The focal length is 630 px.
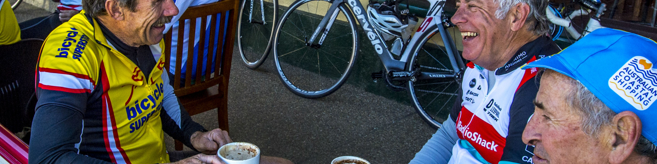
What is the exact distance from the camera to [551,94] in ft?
4.31

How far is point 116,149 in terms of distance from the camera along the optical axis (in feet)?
6.14

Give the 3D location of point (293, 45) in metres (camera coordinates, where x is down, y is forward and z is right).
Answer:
(-0.30, 5.12, -0.28)

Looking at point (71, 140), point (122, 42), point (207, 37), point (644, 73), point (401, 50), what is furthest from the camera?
point (401, 50)

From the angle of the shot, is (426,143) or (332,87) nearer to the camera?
(426,143)

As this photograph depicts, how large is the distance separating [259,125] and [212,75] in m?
0.73

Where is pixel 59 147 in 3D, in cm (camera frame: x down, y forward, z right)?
(16, 151, -64)

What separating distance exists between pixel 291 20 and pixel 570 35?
221cm

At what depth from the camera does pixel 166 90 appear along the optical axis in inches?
87.2

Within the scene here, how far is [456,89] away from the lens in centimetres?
412

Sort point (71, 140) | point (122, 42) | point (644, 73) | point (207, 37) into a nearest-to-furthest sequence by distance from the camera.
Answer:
point (644, 73) < point (71, 140) < point (122, 42) < point (207, 37)

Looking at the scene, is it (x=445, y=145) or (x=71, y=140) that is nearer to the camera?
(x=71, y=140)

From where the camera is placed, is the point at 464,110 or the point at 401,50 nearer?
the point at 464,110

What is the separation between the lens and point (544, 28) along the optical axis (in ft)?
6.67

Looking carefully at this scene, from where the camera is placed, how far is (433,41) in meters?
4.11

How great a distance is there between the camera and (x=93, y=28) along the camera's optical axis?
1762mm

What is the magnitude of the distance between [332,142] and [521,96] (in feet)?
7.37

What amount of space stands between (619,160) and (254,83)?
390cm

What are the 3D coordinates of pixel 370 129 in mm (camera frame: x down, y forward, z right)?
(311, 4079, 272)

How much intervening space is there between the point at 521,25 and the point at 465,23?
0.20m

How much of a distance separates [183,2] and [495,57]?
1734 mm

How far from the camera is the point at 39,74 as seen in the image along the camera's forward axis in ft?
5.16

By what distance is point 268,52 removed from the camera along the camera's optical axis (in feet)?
16.8
